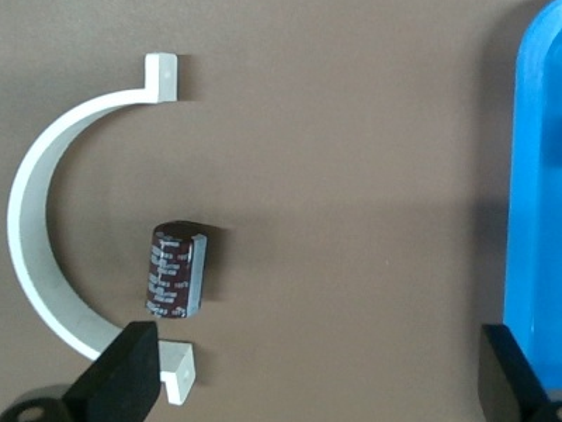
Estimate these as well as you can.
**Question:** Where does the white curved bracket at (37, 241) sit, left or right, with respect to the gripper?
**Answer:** left

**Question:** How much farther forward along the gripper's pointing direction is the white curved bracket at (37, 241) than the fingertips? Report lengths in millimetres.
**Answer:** Approximately 144 millimetres.

